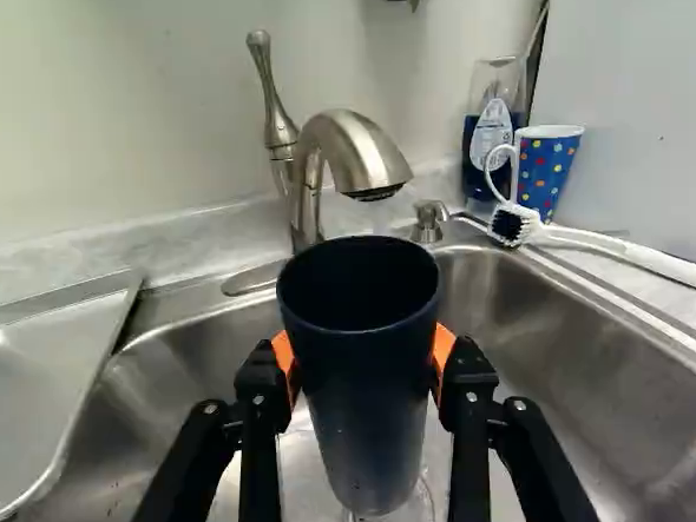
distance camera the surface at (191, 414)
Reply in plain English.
The camera is separated from the surface at (191, 414) by 4.6 inches.

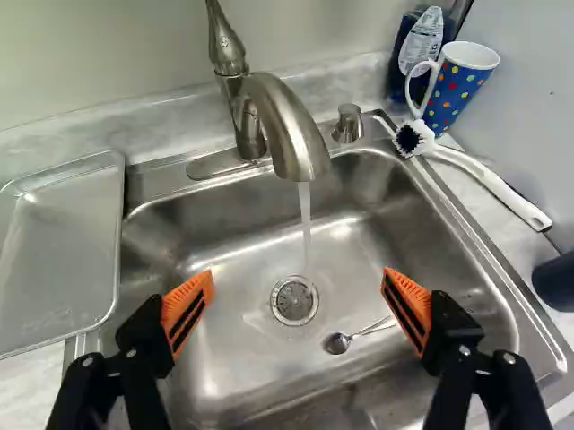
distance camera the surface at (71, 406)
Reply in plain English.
The camera is separated from the surface at (71, 406) by 3.1 inches.

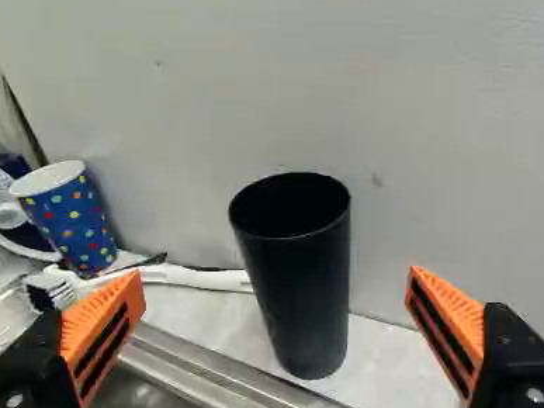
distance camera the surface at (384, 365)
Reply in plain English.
The camera is separated from the surface at (384, 365) by 12.1 inches.

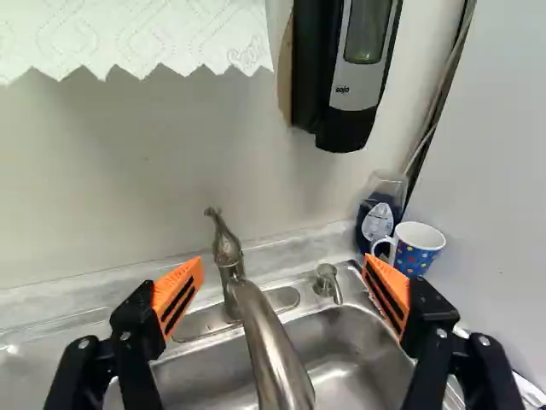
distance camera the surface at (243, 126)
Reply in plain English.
The camera is separated from the surface at (243, 126) by 13.4 inches.

